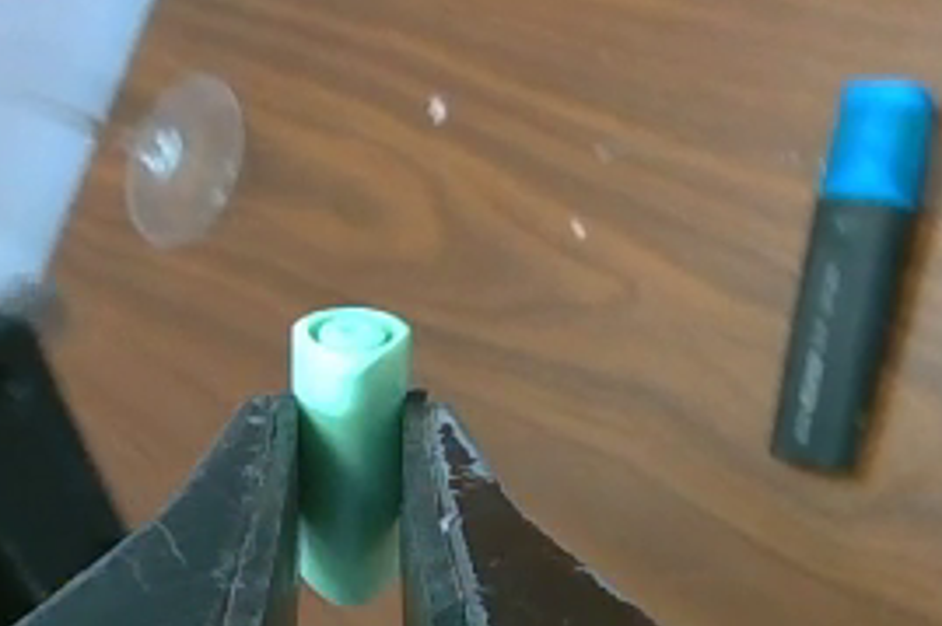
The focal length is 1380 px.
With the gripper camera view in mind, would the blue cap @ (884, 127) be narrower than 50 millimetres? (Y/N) Y.
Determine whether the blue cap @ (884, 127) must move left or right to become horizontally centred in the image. Left.
